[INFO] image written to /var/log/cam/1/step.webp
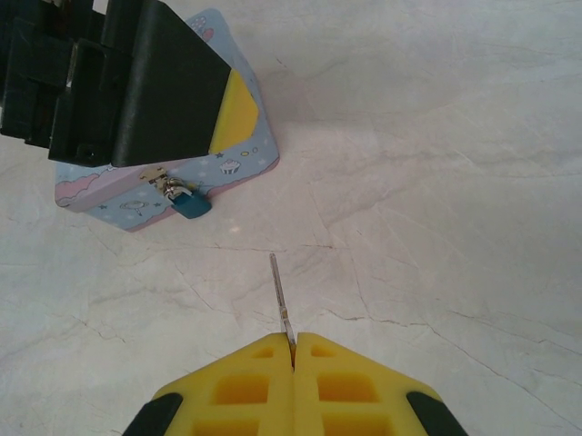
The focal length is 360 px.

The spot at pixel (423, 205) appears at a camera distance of 0.251 meters.
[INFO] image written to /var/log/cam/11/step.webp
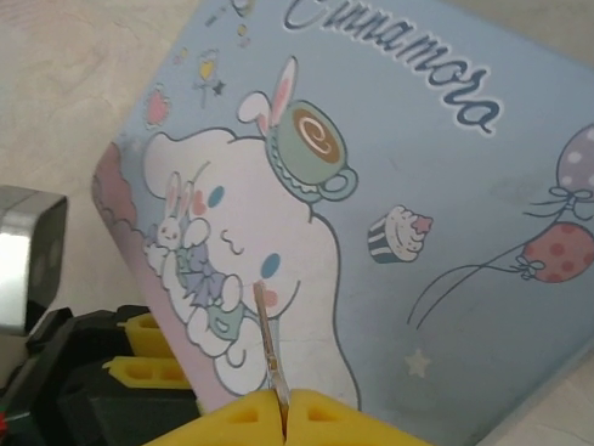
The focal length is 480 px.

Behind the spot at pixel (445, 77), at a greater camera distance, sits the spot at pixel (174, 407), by 0.037 meters.
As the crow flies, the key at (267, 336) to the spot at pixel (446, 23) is 0.092 meters.
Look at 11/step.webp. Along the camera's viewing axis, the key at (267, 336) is 0.125 meters out.
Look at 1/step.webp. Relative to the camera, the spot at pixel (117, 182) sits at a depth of 0.269 meters.
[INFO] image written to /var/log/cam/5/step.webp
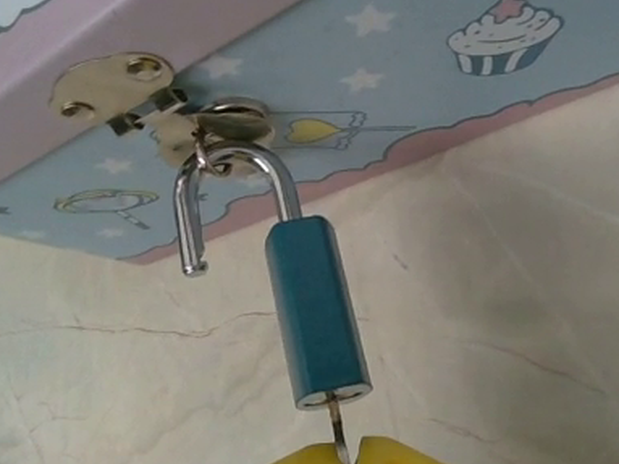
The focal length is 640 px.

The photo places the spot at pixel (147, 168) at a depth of 0.127 meters.
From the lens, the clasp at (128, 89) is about 0.098 meters away.
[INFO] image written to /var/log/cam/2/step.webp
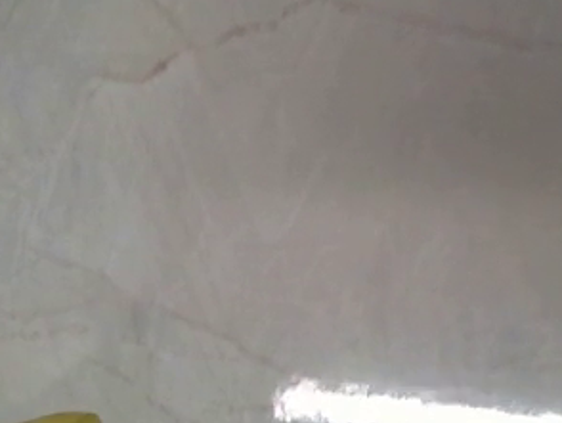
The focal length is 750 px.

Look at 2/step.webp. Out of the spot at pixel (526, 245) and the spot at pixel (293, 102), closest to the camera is the spot at pixel (526, 245).
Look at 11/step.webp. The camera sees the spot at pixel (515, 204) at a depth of 0.103 meters.
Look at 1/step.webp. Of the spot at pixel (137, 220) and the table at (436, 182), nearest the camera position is the table at (436, 182).
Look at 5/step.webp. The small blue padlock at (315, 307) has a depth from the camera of 0.088 meters.
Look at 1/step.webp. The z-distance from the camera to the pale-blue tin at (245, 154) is 0.281 meters.
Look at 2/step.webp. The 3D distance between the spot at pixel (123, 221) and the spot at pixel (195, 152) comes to 0.030 meters.
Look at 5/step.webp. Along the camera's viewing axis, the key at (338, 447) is 0.088 meters out.
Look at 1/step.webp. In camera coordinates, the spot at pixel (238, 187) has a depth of 0.316 meters.
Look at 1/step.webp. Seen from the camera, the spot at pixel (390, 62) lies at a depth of 0.304 meters.
